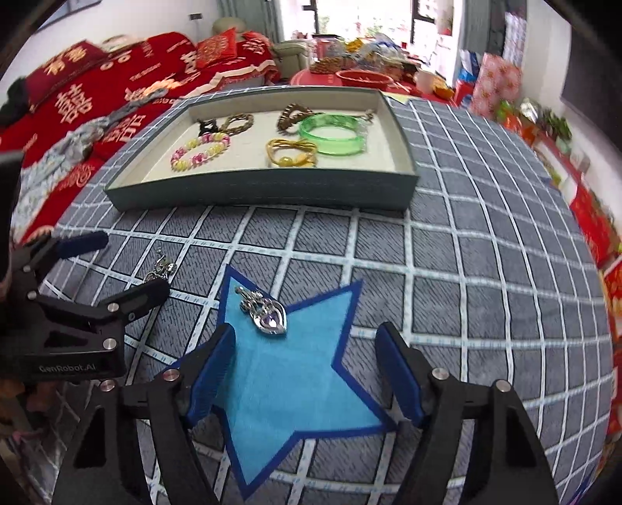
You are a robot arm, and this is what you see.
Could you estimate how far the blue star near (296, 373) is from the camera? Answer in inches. Around 4.5 in.
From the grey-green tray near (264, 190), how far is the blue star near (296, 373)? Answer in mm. I get 124 mm.
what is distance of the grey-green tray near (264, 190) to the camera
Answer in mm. About 167 mm.
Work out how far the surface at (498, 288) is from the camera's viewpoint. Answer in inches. Somewhere near 5.0 in.
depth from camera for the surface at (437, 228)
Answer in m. I'd say 0.158 m.
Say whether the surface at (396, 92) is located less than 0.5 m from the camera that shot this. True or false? False.
